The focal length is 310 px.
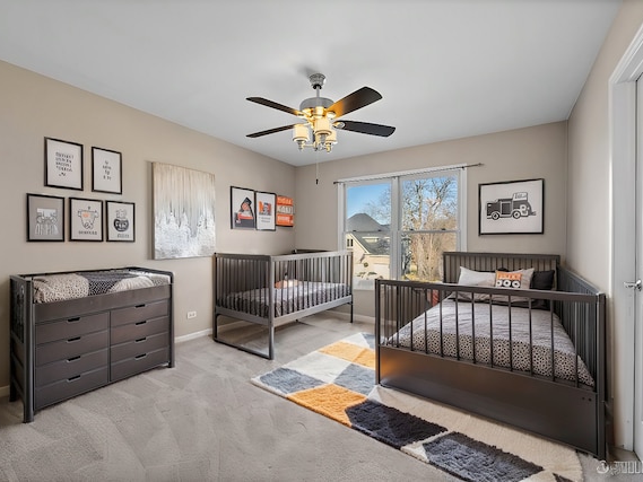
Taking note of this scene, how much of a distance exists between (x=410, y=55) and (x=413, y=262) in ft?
8.76

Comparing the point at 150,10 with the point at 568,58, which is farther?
the point at 568,58

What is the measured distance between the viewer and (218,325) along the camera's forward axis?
12.8 feet

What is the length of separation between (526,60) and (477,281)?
6.69 feet

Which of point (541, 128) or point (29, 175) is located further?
point (541, 128)

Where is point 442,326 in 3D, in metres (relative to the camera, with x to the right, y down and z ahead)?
(0.89, 0.63, 2.33)

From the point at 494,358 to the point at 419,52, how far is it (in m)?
2.08

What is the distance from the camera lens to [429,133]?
12.1 feet

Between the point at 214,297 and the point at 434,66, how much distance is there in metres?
3.25

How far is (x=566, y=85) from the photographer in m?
2.55

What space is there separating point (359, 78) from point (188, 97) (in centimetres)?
154

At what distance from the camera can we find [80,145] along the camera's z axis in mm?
2668

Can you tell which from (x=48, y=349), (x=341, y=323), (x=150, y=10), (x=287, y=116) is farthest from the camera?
(x=341, y=323)

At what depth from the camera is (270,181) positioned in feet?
15.4

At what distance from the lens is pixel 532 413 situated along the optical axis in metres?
1.88

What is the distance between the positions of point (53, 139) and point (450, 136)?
395 centimetres

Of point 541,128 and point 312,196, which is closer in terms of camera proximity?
point 541,128

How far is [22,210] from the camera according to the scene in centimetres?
235

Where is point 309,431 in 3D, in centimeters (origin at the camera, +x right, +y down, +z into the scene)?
(-8, 117, 192)

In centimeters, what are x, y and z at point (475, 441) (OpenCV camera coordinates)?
(88, 115, 182)

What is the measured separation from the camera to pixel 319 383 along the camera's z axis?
2.55 m

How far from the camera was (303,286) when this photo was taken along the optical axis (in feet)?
12.0

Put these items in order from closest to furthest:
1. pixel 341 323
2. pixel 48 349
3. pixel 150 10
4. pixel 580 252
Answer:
pixel 150 10 < pixel 48 349 < pixel 580 252 < pixel 341 323
